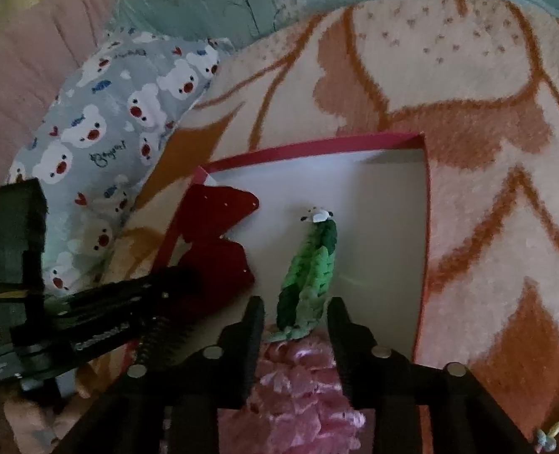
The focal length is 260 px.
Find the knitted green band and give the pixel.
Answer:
(311, 281)

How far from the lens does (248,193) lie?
0.707 feet

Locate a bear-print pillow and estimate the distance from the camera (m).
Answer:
(111, 126), 0.289 m

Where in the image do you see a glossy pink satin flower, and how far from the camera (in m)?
(299, 402), 0.093 m

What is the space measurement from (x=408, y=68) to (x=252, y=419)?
0.283 m

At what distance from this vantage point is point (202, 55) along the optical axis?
0.361 meters

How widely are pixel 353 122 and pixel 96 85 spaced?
371mm

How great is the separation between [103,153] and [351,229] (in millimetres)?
334

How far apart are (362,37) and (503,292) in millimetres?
267

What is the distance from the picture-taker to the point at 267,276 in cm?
17.4

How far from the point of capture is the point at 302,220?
18.2 centimetres

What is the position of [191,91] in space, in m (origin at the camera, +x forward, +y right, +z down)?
(0.369, -0.147, -0.224)

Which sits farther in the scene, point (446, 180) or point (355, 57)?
point (355, 57)

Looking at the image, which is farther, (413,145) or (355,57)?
(355,57)

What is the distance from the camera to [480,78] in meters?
0.142

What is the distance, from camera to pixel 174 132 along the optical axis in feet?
1.255

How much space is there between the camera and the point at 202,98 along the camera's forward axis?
38.0 cm

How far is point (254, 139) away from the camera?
10.15 inches

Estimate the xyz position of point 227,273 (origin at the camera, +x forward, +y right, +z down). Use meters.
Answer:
(0.180, -0.037, 0.033)

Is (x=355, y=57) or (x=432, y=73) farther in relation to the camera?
(x=355, y=57)
